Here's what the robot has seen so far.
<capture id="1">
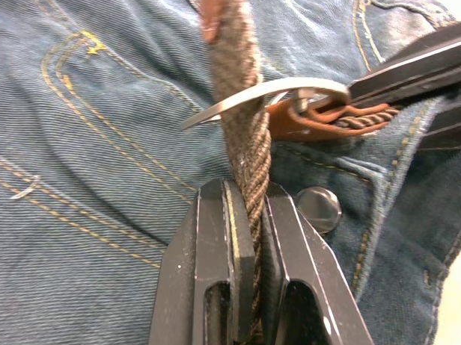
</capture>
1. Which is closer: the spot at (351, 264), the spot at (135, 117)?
spot at (351, 264)
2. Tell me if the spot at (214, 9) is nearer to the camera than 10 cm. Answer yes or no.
Yes.
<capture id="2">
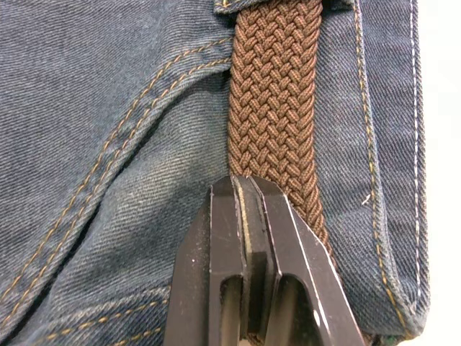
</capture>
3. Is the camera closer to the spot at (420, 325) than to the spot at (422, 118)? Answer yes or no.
Yes.
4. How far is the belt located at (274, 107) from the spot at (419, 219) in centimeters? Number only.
6.1
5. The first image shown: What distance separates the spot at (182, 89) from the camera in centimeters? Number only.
14.1
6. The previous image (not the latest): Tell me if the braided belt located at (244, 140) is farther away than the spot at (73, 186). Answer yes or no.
No.
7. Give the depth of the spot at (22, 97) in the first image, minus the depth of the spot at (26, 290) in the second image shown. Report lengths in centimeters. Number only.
4.8
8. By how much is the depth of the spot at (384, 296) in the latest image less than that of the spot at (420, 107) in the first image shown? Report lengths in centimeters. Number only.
2.3
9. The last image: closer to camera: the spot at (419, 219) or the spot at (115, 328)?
spot at (115, 328)
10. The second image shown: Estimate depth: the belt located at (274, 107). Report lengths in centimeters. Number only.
9.3
